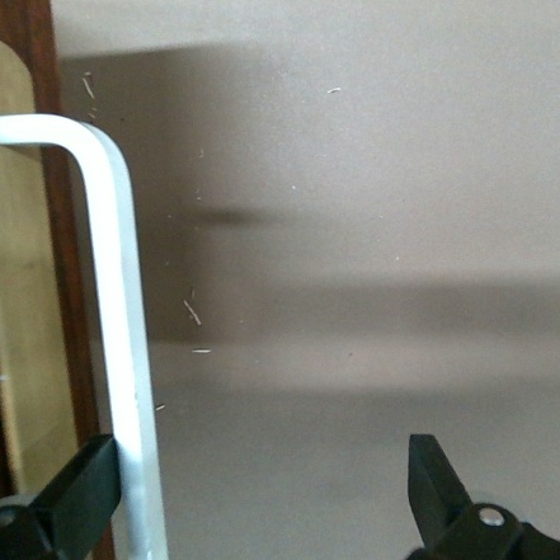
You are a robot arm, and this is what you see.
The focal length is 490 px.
Please tell me the depth of the handle at pixel x=121, y=306 as seen from the camera. A rough figure will do. Roughly 5 inches from the viewpoint.
left or right of the jaws: the handle at pixel x=121, y=306 Left, no doubt.
In the gripper's own coordinates, how far up or down is the handle at pixel x=121, y=306 from its approach axis? A rough figure will do. Go 2 inches up.
